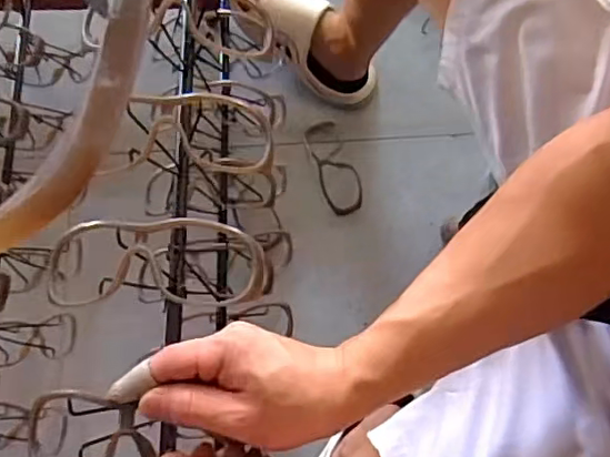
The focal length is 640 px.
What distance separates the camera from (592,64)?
1.603 feet

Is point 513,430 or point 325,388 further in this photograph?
point 513,430

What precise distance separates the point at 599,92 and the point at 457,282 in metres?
0.225

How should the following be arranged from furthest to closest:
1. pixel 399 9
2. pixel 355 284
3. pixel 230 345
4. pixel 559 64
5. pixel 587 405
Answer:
pixel 355 284, pixel 399 9, pixel 559 64, pixel 587 405, pixel 230 345

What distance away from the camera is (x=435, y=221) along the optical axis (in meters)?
0.950

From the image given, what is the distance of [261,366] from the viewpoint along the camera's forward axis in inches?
14.45

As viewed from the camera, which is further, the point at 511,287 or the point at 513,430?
the point at 513,430

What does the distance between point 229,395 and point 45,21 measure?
83.3 cm

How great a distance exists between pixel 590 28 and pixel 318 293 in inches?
21.33

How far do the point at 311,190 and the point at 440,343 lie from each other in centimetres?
61.4

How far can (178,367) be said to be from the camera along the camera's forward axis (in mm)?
376

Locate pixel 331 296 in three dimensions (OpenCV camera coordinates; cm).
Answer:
(3.8, 9.7, 91.9)

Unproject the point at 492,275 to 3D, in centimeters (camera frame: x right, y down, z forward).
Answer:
(11.0, 2.7, 37.4)

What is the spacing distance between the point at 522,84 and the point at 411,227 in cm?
46.0

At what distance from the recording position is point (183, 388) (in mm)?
373

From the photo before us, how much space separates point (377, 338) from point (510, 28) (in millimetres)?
277

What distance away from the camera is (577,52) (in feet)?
1.604

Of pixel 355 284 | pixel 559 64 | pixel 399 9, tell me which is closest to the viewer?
pixel 559 64

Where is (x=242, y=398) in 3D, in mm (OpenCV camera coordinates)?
(-35, 96, 367)

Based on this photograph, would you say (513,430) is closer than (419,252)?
Yes

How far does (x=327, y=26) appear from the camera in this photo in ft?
2.966

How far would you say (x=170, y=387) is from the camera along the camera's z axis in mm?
374

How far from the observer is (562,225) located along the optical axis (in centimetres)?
35.7
